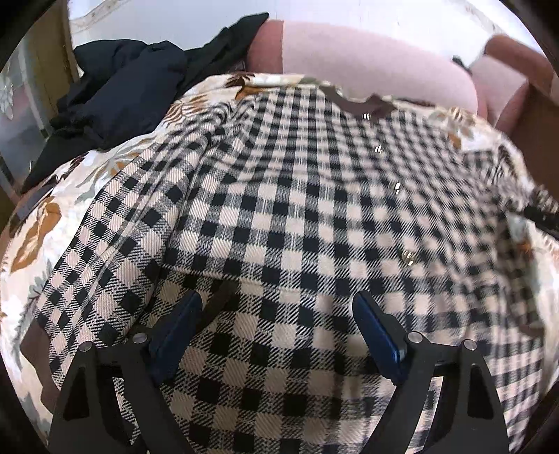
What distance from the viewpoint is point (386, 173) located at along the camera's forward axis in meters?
0.212

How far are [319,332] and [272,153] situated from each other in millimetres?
198

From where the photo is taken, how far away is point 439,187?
21.3cm

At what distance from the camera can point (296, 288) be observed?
0.457ft

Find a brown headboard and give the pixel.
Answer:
[531, 97]

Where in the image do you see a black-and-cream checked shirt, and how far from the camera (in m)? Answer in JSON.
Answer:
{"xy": [297, 217], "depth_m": 0.171}

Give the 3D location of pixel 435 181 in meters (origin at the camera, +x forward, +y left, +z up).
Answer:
(0.219, -0.205, 0.068)

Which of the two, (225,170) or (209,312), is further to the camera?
(225,170)

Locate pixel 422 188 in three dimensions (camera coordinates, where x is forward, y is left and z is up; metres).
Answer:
(0.206, -0.169, 0.054)

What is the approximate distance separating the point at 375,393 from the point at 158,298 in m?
0.155

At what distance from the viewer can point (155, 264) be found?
0.132m

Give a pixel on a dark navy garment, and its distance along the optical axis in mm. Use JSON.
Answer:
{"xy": [125, 91], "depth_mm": 245}

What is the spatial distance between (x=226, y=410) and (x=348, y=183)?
0.691 feet

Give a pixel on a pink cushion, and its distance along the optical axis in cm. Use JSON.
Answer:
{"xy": [367, 66], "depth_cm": 38.1}

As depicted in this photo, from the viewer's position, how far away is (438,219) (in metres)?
0.179

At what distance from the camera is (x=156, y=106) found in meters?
0.292

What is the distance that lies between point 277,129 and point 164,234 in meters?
0.217

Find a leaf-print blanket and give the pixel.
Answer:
(42, 223)

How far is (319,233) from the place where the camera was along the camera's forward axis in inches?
6.48

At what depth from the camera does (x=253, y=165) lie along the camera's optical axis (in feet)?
0.716

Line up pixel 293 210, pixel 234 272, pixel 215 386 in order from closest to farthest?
pixel 215 386, pixel 234 272, pixel 293 210

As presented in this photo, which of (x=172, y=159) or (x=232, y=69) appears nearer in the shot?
(x=172, y=159)
